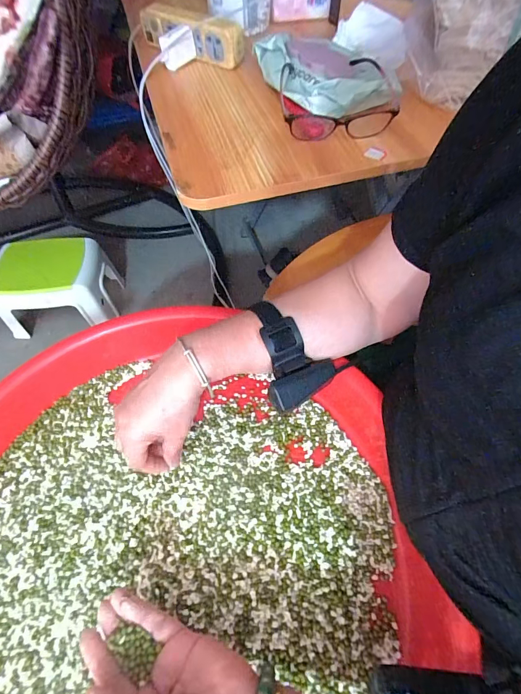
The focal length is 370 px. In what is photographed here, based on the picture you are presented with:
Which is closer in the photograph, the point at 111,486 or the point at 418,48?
the point at 111,486

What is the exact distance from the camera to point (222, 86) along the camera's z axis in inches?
21.48

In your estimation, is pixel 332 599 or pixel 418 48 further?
pixel 418 48

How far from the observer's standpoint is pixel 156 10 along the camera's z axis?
560 mm

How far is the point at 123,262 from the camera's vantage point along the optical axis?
1222 millimetres

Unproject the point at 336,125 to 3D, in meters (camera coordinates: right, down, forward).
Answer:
(0.093, -0.274, 0.442)

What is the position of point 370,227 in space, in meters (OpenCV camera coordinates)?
(0.157, -0.172, 0.522)

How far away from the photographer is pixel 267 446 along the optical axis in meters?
0.416

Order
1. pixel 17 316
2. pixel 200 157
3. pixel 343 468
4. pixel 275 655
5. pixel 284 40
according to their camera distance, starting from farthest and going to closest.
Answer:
pixel 17 316 → pixel 284 40 → pixel 200 157 → pixel 343 468 → pixel 275 655

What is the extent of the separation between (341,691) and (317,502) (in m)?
0.139

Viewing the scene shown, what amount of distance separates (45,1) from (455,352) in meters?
0.671

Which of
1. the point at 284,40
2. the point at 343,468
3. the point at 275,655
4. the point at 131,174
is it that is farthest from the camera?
the point at 131,174

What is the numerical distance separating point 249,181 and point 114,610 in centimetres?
42.9

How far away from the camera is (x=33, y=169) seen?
0.581m

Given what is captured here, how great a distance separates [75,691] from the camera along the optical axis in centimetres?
31.5

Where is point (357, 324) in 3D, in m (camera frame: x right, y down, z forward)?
(0.098, -0.023, 0.374)

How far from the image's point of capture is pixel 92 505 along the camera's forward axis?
394 mm

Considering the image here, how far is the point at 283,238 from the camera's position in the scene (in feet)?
4.393

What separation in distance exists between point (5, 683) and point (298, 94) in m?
0.697

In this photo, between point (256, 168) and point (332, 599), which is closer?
point (332, 599)

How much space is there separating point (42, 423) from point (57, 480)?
0.082m

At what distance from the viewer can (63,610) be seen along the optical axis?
1.130 ft

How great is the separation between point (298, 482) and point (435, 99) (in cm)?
53.0
